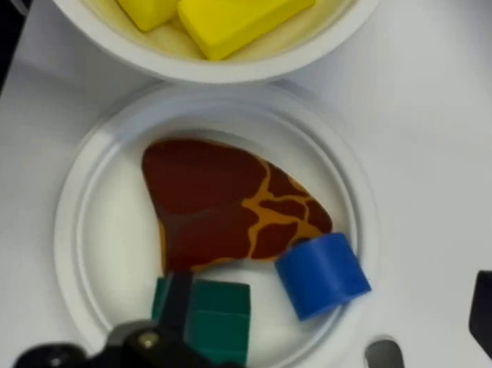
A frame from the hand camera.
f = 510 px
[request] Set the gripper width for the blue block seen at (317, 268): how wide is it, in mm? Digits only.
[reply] 34
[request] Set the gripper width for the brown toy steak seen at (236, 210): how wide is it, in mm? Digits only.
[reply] 69
